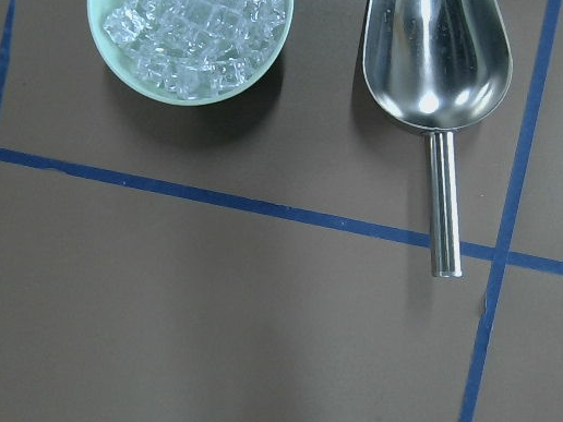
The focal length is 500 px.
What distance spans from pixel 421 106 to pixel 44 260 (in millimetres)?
306

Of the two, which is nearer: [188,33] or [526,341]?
[188,33]

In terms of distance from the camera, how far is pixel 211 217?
0.39 meters

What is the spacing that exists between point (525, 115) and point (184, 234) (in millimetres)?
270

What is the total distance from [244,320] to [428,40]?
0.801 ft

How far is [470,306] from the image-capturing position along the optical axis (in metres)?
0.37

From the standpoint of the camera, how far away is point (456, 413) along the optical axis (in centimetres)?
37.8

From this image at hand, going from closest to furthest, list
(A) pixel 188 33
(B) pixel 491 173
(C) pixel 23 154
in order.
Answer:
(A) pixel 188 33
(B) pixel 491 173
(C) pixel 23 154

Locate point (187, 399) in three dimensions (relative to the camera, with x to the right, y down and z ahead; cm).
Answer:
(-7.2, 14.4, 39.3)

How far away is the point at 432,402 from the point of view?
1.243 ft

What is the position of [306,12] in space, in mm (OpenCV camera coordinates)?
(18, -150, 376)

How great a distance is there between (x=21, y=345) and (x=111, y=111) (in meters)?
0.20

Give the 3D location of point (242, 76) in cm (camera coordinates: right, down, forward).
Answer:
(-2.6, -8.9, 33.4)

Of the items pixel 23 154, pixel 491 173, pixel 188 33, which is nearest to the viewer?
pixel 188 33

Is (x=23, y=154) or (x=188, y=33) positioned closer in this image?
(x=188, y=33)

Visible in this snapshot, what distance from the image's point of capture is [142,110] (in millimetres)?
388

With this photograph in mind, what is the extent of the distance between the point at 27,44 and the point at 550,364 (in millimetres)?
465

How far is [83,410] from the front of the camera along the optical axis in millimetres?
399

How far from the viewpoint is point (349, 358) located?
0.38m

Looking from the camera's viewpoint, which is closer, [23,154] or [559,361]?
[559,361]

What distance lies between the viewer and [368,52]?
33.9 cm

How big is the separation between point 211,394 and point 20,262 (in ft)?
0.59

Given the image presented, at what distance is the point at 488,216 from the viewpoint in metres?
0.37
